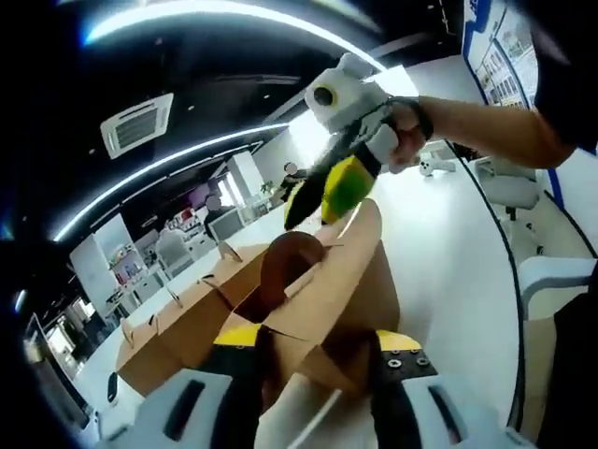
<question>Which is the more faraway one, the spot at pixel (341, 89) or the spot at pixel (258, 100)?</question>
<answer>The spot at pixel (258, 100).</answer>
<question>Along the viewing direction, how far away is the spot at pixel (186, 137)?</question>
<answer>2.67 m.</answer>
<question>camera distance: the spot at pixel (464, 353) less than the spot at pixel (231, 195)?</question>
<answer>Yes.</answer>
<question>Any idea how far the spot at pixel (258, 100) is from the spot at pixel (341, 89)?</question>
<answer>3.83 m.</answer>
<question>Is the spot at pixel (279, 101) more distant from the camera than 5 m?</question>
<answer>No.</answer>
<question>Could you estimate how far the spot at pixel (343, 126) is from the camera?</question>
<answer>0.20 m.</answer>
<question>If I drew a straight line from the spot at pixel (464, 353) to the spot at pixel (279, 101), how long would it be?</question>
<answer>4.52 m.</answer>
